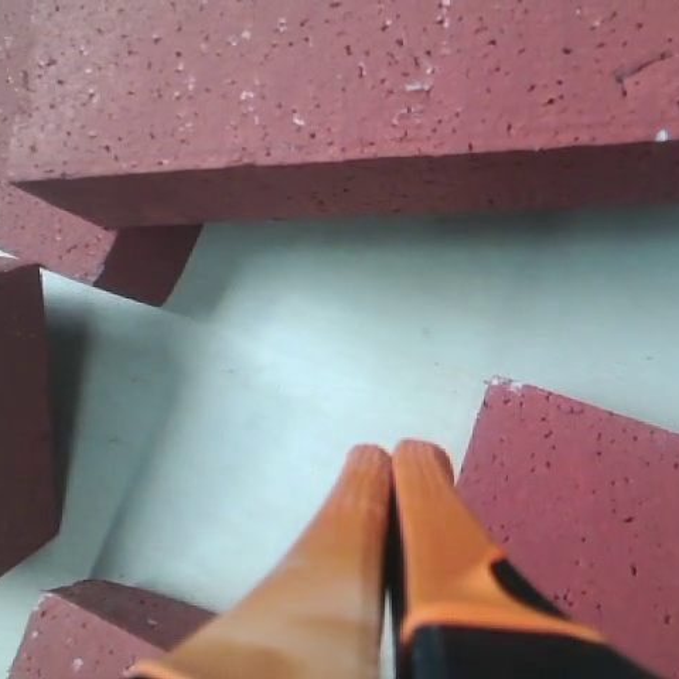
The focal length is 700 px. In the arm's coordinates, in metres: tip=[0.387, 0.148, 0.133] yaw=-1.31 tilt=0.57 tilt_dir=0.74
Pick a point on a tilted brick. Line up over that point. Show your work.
Tilted brick: pixel (429, 99)
Where the gripper would land: (482, 457)
Error right in the image ≈ -0.008 m
Error up in the image ≈ 0.099 m
Image right, in the arm's axes = (cos(yaw), sin(yaw)) = (cos(-1.31), sin(-1.31)) = (0.258, -0.966)
Image up, in the arm's axes = (-sin(yaw), cos(yaw)) = (0.966, 0.258)
Move = error right · image right + error up · image up = -0.008 · (0.258, -0.966) + 0.099 · (0.966, 0.258) = (0.094, 0.033) m
New position = tip + move = (0.387, 0.148) + (0.094, 0.033) = (0.481, 0.181) m
Distance to move = √(0.094² + 0.033²) = 0.100 m
Already lined up (within 0.02 m)? 0.100 ≥ 0.02, so no
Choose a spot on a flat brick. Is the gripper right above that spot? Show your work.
Flat brick: pixel (655, 525)
Where the gripper would land: (482, 457)
Error right in the image ≈ 0.050 m
Error up in the image ≈ -0.017 m
Image right, in the arm's axes = (cos(yaw), sin(yaw)) = (cos(-1.31), sin(-1.31)) = (0.258, -0.966)
Image up, in the arm's axes = (-sin(yaw), cos(yaw)) = (0.966, 0.258)
Move = error right · image right + error up · image up = 0.050 · (0.258, -0.966) + (-0.017) · (0.966, 0.258) = (-0.004, -0.053) m
New position = tip + move = (0.387, 0.148) + (-0.004, -0.053) = (0.383, 0.095) m
Distance to move = √((-0.004)² + (-0.053)²) = 0.053 m
Lined up (within 0.02 m)? 0.053 ≥ 0.02, so no
